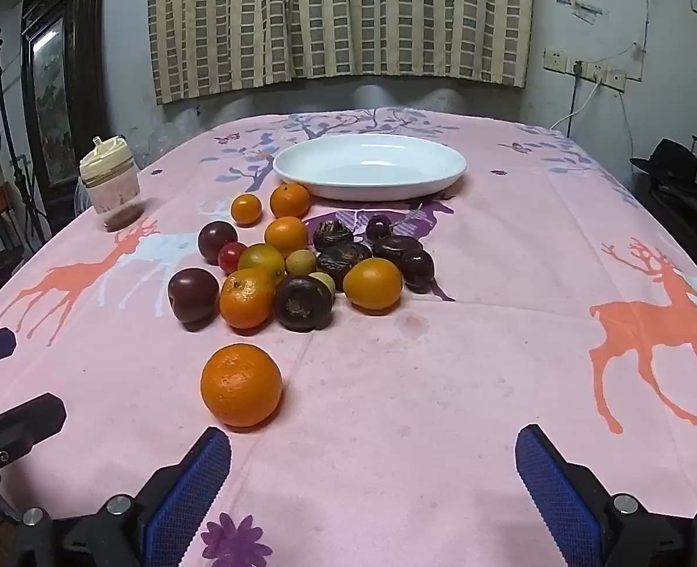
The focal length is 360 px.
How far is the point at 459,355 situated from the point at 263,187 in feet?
1.186

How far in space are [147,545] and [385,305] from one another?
21.1 cm

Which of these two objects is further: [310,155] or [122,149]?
[310,155]

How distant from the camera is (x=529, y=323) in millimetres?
231

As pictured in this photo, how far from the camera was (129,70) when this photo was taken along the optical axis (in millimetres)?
1225

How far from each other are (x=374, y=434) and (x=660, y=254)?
37.7 centimetres

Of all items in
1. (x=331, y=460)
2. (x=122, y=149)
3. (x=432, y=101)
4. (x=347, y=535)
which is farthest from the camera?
(x=432, y=101)

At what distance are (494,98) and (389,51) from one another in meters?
0.410

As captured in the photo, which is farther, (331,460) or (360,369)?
(360,369)

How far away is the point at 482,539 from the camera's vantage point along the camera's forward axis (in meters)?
0.115

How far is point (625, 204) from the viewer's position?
388mm

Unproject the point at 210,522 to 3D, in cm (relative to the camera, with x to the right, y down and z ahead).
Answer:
(-6.6, 10.4, 12.6)

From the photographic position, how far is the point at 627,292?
0.819 feet

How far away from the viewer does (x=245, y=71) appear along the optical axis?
107.2cm

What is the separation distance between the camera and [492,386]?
0.190 m

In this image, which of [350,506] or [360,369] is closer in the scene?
[350,506]

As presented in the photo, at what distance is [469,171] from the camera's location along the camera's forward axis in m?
0.485

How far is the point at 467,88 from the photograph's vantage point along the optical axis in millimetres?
1104

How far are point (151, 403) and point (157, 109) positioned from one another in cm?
163.5

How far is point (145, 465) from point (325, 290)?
158mm

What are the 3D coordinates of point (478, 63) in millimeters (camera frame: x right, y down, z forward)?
(391, -717, 928)

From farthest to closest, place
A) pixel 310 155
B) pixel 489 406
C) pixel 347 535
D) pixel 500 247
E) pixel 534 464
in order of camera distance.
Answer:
pixel 310 155 > pixel 500 247 > pixel 489 406 > pixel 347 535 > pixel 534 464

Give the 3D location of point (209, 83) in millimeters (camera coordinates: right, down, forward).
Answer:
(-555, -803, 1180)
